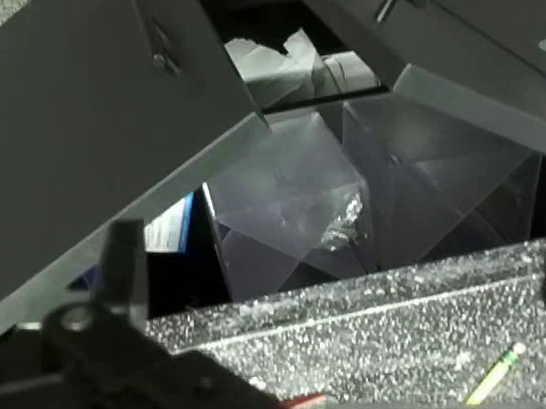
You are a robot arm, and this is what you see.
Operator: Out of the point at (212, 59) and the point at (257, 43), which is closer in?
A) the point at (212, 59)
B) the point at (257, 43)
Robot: A) the point at (212, 59)
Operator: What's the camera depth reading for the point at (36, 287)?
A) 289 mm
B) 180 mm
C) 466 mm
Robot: C) 466 mm
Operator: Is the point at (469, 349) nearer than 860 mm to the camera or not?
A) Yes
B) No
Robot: A) Yes
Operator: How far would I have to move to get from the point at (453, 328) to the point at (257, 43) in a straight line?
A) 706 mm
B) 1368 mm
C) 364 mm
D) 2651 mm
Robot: A) 706 mm
